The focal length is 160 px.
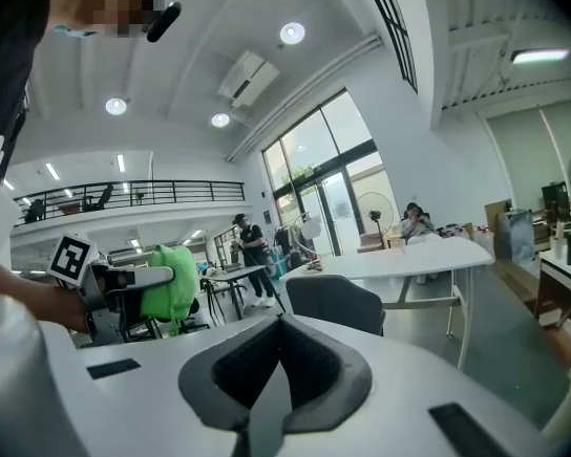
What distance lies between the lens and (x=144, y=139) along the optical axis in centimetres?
372.0

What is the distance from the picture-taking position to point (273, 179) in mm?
5644

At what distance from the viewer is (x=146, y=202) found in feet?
12.106

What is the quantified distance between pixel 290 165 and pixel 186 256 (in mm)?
5275

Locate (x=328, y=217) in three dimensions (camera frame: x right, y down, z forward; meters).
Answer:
(1.184, -0.311, 4.352)

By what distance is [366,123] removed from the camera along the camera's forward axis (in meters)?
3.167

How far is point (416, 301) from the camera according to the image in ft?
2.505

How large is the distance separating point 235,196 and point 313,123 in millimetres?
3720

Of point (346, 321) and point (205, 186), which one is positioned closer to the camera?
point (346, 321)

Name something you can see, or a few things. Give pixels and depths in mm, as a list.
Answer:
- cloth [173,285]: 215 mm

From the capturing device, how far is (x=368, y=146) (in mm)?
3365

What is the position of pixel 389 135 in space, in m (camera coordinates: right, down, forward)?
(2.279, -2.039, 2.875)

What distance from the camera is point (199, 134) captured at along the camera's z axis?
5.069 m

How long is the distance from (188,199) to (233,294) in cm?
422.4

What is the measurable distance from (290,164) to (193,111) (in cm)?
376.2

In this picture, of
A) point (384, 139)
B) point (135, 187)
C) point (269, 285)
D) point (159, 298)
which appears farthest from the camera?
point (135, 187)

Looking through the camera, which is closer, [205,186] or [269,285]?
[269,285]

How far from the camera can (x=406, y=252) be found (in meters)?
0.901
